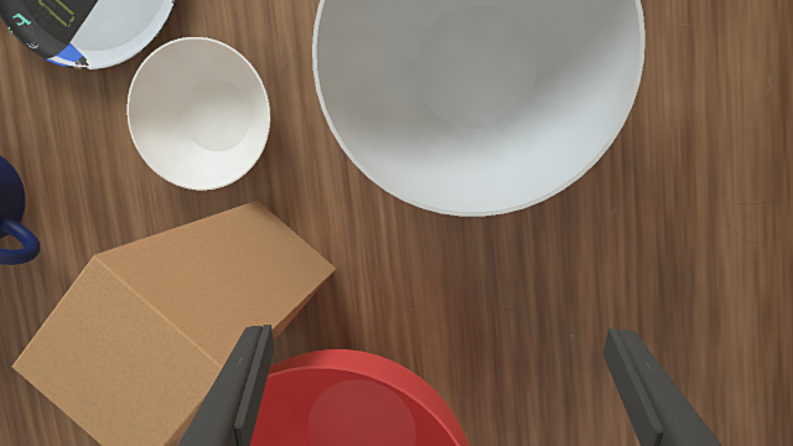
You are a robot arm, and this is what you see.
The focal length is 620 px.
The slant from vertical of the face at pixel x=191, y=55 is 39 deg.
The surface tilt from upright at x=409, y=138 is 41 deg.
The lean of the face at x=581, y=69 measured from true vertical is 38 deg.
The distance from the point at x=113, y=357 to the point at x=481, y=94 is 25.5 centimeters.
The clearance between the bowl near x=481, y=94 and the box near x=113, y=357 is 7.9 centimeters.
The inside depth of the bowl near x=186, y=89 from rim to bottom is 2.8 centimeters.
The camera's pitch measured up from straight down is 12 deg.
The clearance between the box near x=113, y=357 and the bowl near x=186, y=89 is 1.5 centimeters.
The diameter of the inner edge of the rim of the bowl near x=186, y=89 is 9.3 centimeters.
